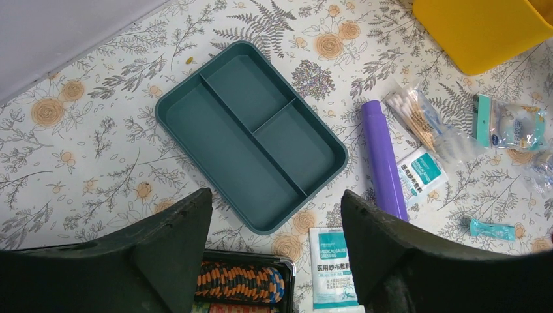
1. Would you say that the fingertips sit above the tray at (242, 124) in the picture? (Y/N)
N.
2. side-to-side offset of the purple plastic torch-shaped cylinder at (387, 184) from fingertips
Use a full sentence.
Centering the tool tip on the purple plastic torch-shaped cylinder calls for a sideways translation of 138 mm right.
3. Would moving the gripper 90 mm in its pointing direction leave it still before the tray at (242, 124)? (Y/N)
Y
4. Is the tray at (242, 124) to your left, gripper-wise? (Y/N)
Y
